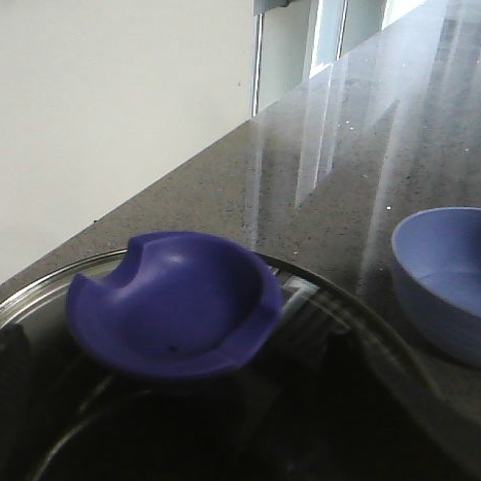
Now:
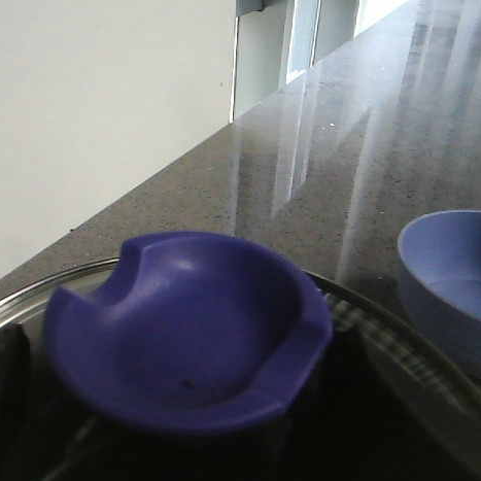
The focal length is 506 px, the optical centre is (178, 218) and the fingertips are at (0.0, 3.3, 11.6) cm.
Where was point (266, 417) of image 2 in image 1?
[223, 370]
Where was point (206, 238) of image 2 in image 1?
[195, 237]
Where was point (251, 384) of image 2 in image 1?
[217, 348]
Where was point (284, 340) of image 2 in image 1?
[246, 318]
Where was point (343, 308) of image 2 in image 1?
[324, 297]
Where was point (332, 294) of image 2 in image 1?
[315, 284]
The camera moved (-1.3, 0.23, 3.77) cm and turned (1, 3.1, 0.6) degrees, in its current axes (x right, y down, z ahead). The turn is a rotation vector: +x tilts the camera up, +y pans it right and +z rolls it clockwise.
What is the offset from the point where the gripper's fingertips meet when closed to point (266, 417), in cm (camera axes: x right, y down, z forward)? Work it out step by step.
Same point in image 1: (223, 370)
Lens distortion: small
With the camera's turn undone = (223, 370) rotated by (-1, -3.1, -0.6) degrees = (197, 379)
Parallax in x = 197 − 266 = -69 px
Pixels from centre = 197 − 178 = 19 px
Depth = (focal length × move right − pixels from centre × move ahead) ÷ parallax = (506 × (-1.3) − 19 × 3.77) ÷ (-69) = (-657.8 − 71.63) ÷ (-69) = -729.43 ÷ (-69) = 10.6 cm
Right of the camera = (x − centre x) × depth ÷ focal length = (266 − 178) × 10.6 ÷ 506 = 1.8 cm
Down from the camera = (y − centre y) × depth ÷ focal length = (417 − 218) × 10.6 ÷ 506 = 4.2 cm
Offset = (right, down, depth) − fingertips = (1.8, 4.2, 10.6) − (0.0, 3.3, 11.6) = (1.8, 0.9, -1.0) cm
If I closed now, would that point be between the fingertips? yes
